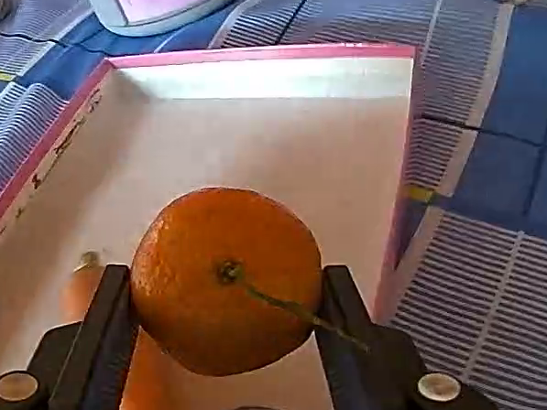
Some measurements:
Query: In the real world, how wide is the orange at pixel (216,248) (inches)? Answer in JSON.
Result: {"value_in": 1.5}
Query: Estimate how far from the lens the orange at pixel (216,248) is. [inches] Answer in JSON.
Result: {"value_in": 4.3}
